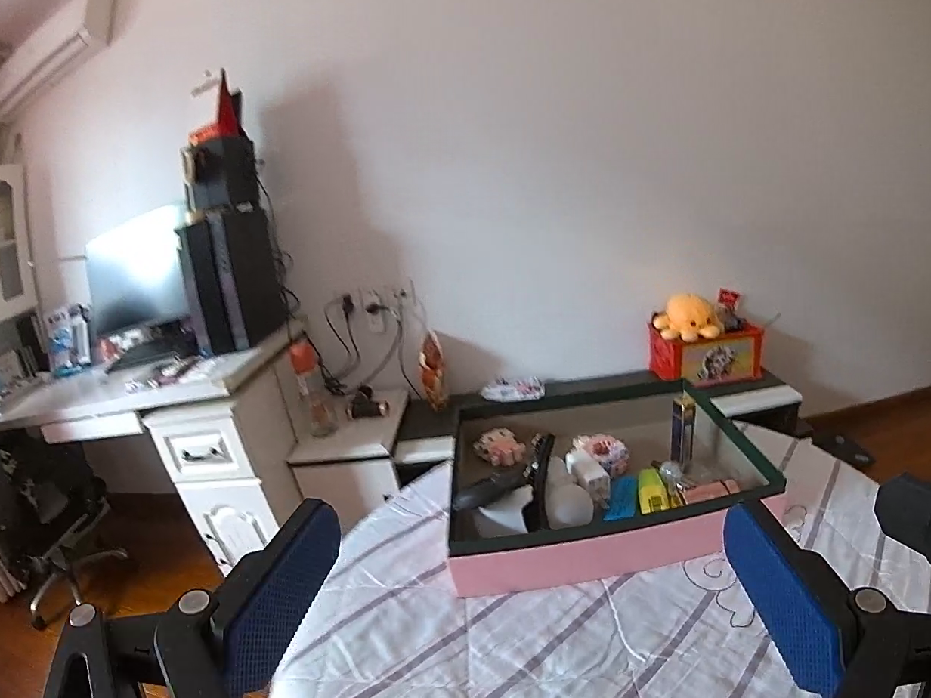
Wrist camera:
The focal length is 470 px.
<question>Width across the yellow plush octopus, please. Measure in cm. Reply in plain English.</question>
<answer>The yellow plush octopus is approximately 19 centimetres in width.</answer>
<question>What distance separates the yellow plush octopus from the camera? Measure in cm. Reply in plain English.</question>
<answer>The distance between the lens and the yellow plush octopus is 129 centimetres.</answer>
